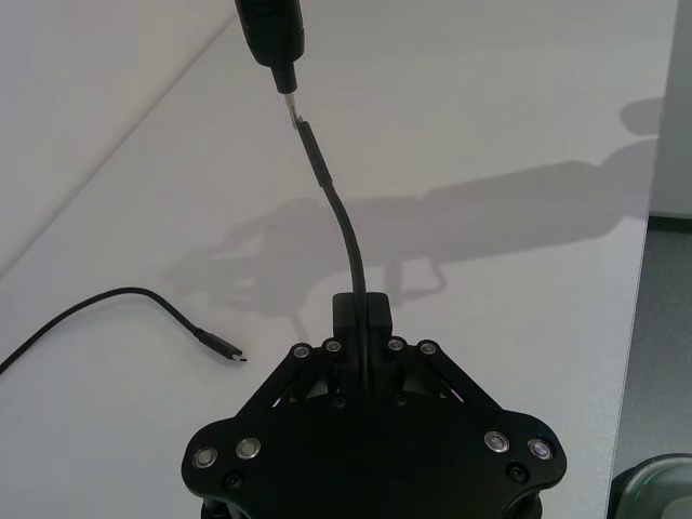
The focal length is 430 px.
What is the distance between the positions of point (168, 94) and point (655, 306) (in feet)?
3.485

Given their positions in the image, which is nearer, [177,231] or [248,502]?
[248,502]

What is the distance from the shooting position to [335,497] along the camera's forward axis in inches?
3.58

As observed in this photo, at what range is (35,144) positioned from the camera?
1.410ft

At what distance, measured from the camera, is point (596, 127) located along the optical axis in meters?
0.320

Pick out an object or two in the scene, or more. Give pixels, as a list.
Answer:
- cable (344, 231)

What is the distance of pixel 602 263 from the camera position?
251 mm

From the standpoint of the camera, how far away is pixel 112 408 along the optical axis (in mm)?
267

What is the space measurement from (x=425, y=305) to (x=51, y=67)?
0.455 m

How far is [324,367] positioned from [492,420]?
0.058 metres

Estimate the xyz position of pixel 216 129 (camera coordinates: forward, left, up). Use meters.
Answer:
(0.450, 0.136, 0.140)

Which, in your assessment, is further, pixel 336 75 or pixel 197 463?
pixel 336 75

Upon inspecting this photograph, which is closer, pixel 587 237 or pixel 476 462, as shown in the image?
pixel 476 462

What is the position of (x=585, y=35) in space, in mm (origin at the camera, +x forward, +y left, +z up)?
(399, -228, 214)

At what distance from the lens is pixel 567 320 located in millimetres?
235

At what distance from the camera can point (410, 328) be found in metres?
0.251

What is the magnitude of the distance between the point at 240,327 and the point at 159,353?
0.194 ft

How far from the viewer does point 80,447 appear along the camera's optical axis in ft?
0.836
